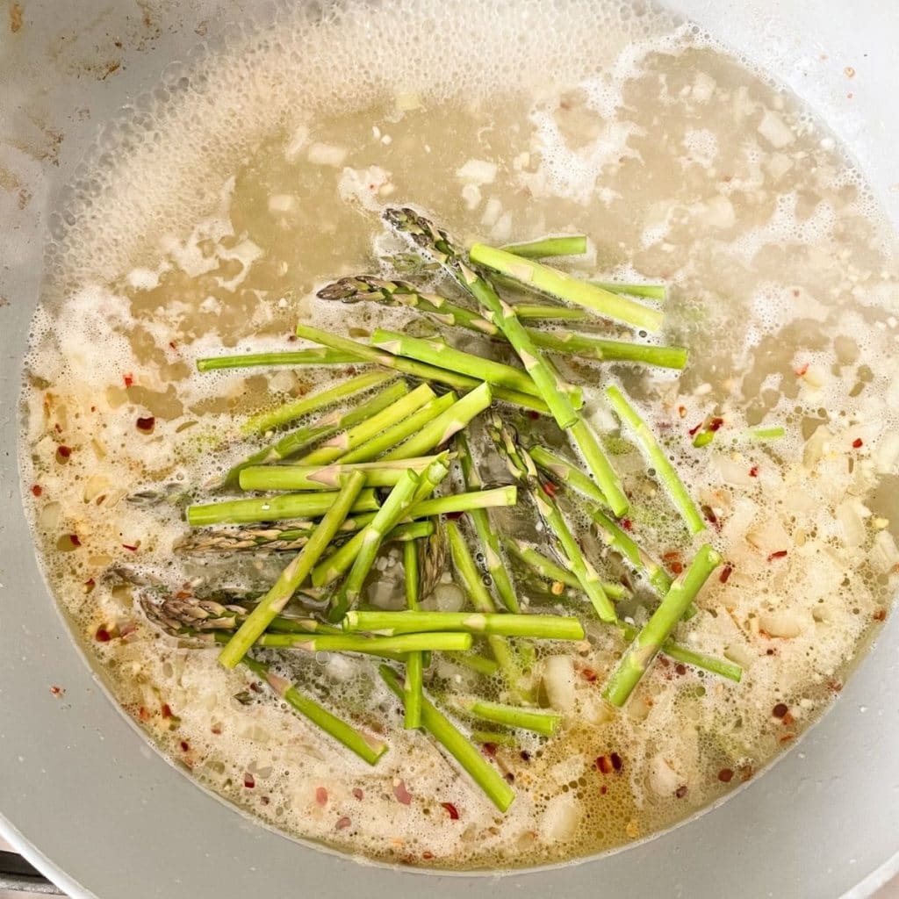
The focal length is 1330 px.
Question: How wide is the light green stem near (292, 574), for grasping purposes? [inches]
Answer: 0.2 inches

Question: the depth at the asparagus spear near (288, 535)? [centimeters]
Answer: 37.1 centimeters

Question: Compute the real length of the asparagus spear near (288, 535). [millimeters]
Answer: 72 millimeters

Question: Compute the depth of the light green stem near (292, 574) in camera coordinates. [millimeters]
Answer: 362 millimeters

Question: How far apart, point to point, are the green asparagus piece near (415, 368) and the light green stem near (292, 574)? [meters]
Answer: 0.067 meters

